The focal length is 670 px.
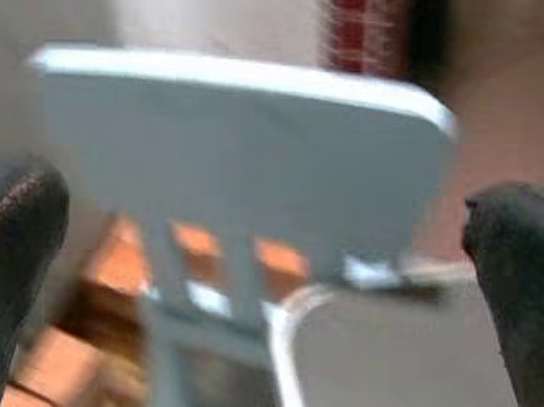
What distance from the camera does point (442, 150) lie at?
48.5cm

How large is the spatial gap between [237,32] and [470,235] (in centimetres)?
83.9

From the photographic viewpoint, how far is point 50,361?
0.87m

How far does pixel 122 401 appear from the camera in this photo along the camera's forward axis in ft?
3.00

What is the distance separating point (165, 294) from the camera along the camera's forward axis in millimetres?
742

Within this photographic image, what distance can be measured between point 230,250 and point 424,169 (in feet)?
0.71

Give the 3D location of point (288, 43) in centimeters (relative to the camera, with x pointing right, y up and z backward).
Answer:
(2.1, 21.6, -89.1)

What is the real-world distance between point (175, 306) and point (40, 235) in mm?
676

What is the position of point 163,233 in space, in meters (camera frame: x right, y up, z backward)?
(-0.110, -0.031, -0.662)

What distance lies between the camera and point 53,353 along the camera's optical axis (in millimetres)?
874

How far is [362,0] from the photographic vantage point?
0.84 m

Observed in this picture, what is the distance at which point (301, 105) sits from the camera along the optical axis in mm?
494

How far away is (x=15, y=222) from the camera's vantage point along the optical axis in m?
0.08

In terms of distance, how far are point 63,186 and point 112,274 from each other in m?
0.86

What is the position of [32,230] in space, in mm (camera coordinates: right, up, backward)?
(-33, -4, -88)

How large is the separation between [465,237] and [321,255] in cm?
47.4

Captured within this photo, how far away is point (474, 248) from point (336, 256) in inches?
18.54

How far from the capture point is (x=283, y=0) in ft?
2.82
